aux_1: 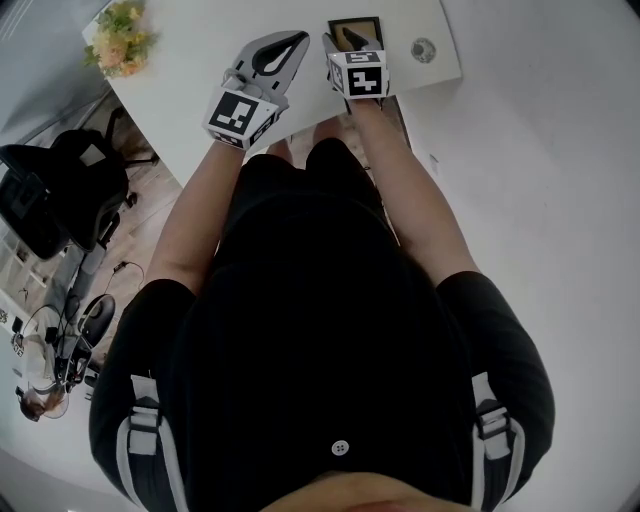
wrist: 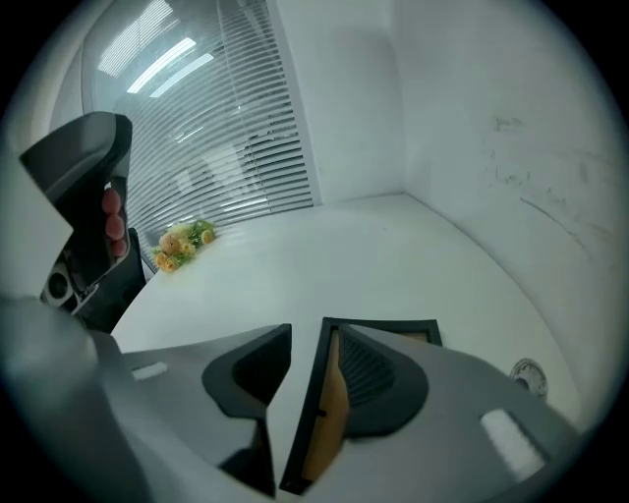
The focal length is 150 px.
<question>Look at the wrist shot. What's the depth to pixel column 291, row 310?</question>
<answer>Roughly 7.3 inches.</answer>
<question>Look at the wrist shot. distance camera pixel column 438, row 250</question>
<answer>Roughly 8.5 inches.</answer>
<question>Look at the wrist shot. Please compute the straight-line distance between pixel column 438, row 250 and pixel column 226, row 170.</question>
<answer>Roughly 24.6 inches.</answer>
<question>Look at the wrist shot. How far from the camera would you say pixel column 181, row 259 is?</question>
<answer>Roughly 13.4 inches.</answer>
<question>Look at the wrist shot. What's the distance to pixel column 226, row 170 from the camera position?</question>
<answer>Roughly 16.9 inches.</answer>
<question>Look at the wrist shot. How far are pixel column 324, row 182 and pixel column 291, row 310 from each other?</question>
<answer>Roughly 16.0 inches.</answer>
